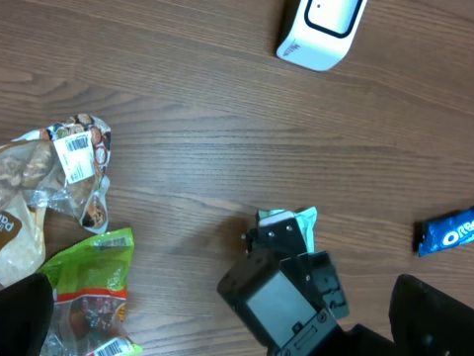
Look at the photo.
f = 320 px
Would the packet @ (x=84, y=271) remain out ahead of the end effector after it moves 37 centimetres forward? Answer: no
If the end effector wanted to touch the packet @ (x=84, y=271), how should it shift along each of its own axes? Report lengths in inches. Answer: 6.0 to the left, 7.4 down and 8.4 forward
